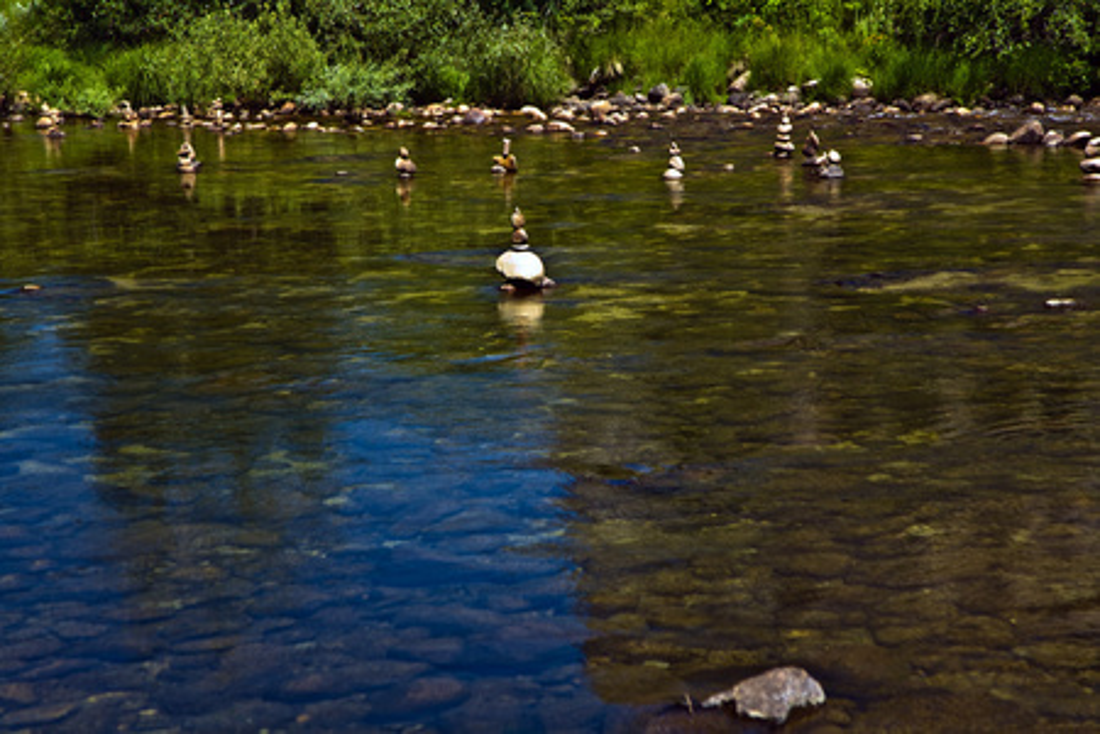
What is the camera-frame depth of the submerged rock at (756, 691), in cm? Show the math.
Edges: (701, 704), (826, 697)
True size across the view ≈ 36.6 cm
Size in pixels = sqrt((826 - 701)^2 + (704 - 697)^2) = 125 px
Focal length ≈ 1370 px
Depth = focal length * true size / size in pixels = 1370 * 36.6 / 125 = 401.1 cm
